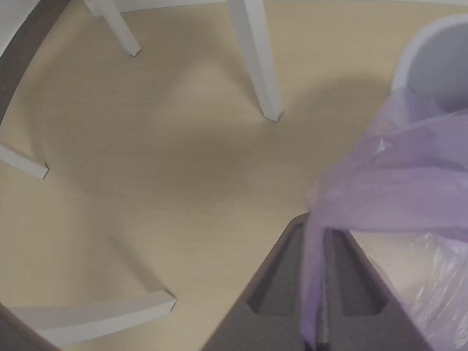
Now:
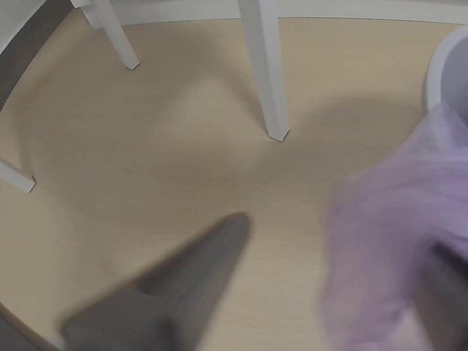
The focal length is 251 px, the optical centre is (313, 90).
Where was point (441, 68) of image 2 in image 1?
[410, 60]
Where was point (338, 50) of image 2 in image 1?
[332, 32]
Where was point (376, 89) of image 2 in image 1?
[368, 71]
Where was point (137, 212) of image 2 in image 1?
[143, 190]
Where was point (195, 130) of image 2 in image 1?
[195, 112]
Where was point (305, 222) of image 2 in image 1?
[297, 197]
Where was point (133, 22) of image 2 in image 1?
[133, 8]
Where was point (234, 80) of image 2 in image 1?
[232, 63]
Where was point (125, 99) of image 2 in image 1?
[128, 85]
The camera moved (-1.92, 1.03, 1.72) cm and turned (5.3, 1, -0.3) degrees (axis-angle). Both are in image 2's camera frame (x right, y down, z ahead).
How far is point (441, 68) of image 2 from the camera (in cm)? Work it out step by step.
Match in image 1: (410, 60)
Lens distortion: too large to triangulate
Depth by eye ≈ 15.7 cm
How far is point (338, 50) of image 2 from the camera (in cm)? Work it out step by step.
Match in image 1: (332, 32)
Lens distortion: small
Without the rotation = (332, 32) rotated by (-5.3, -1, 0.3) degrees = (328, 56)
Disparity in x = 328 − 338 = -10 px
Pixels from centre = 328 − 313 = 15 px
Depth = (focal length × move right − pixels from centre × move ahead) / disparity = (251 × (-1.92) − 15 × 1.72) / (-10) = (-481.92 − 25.8) / (-10) = -507.72 / (-10) = 50.8 cm
